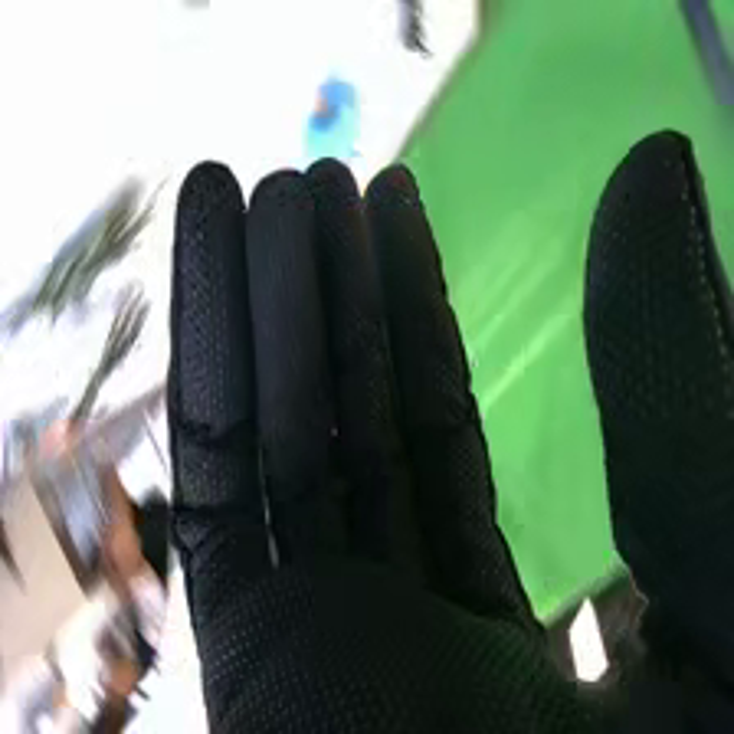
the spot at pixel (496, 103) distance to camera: 1198 mm
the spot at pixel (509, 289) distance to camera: 1307 mm
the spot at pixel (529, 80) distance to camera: 1150 mm
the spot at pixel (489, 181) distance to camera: 1257 mm
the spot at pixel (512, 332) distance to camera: 1329 mm
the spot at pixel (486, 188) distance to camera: 1265 mm
